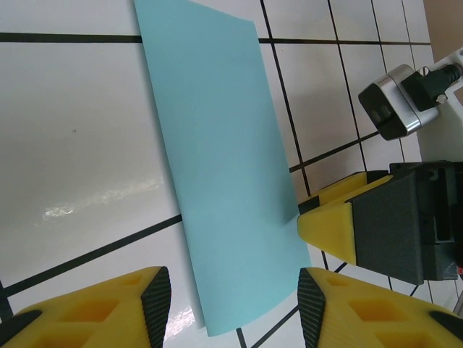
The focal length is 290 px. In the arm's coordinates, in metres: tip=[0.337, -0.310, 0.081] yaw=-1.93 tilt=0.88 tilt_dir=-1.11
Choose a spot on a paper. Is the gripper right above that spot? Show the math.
Paper: at (224, 167)
Where the gripper would land: (146, 255)
Error right in the picture ~ 0.049 m
Error up in the picture ~ 0.052 m
Picture right, in the arm's axes = (cos(yaw), sin(yaw)) = (cos(-1.93), sin(-1.93)) = (-0.352, -0.936)
Picture up, in the arm's axes = (-sin(yaw), cos(yaw)) = (0.936, -0.352)
Move = error right * picture right + error up * picture up = 0.049 * (-0.352, -0.936) + 0.052 * (0.936, -0.352) = (0.031, -0.064) m
Goal = tip + move = (0.337, -0.310) + (0.031, -0.064) = (0.368, -0.374) m
Distance to move = sqrt(0.031**2 + (-0.064)**2) = 0.071 m
Lined up (within 0.02 m)? 0.071 >= 0.02, so no
